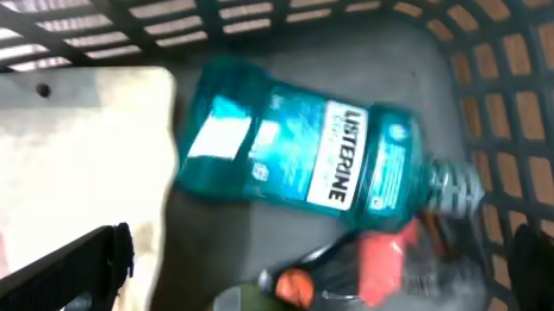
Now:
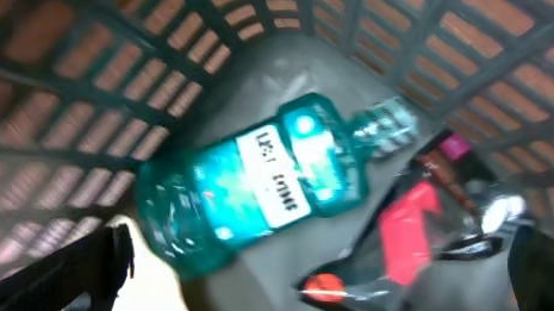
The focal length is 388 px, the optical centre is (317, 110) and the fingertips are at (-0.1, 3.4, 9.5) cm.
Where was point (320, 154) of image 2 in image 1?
[397, 166]
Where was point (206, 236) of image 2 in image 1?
[238, 161]
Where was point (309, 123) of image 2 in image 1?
[401, 134]
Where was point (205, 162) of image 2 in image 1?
[289, 99]
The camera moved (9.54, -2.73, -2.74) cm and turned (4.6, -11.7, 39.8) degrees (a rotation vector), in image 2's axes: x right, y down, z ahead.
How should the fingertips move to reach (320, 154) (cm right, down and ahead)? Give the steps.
Same point in image 1: (397, 166)
Lens distortion: small
With the camera's turn undone = (397, 166) rotated by (-4.6, 11.7, -39.8) degrees = (510, 103)
Shift in x = 510 - 320 = 190 px
Pixels from centre = 510 - 317 = 193 px
Depth = (focal length × move right - pixels from centre × move ahead) / shift = (388 × 9.54 - 193 × (-2.74)) / 190 = (3701.52 - (-528.82)) / 190 = 4230.34 / 190 = 22.3 cm
Right of the camera = (x - centre x) × depth / focal length = (320 - 317) × 22.3 / 388 = 0.2 cm
Down from the camera = (y - centre y) × depth / focal length = (154 - 110) × 22.3 / 388 = 2.5 cm
From the fingertips = (right, down, depth) - fingertips = (0.2, 2.5, 22.3) - (-0.1, 3.4, 9.5) = (0.3, -0.9, 12.8) cm
Would closing now pinch that exact spot? no
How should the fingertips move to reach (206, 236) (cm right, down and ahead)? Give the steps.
Same point in image 1: (238, 161)
Lens distortion: small
With the camera's turn undone = (238, 161) rotated by (-4.6, 11.7, -39.8) degrees = (373, 203)
Shift in x = 373 - 206 = 167 px
Pixels from centre = 373 - 317 = 56 px
Depth = (focal length × move right - pixels from centre × move ahead) / shift = (388 × 9.54 - 56 × (-2.74)) / 167 = (3701.52 - (-153.44)) / 167 = 3854.96 / 167 = 23.1 cm
Right of the camera = (x - centre x) × depth / focal length = (206 - 317) × 23.1 / 388 = -6.6 cm
Down from the camera = (y - centre y) × depth / focal length = (236 - 110) × 23.1 / 388 = 7.5 cm
From the fingertips = (right, down, depth) - fingertips = (-6.6, 7.5, 23.1) - (-0.1, 3.4, 9.5) = (-6.5, 4.1, 13.6) cm
Would closing now pinch that exact spot? no
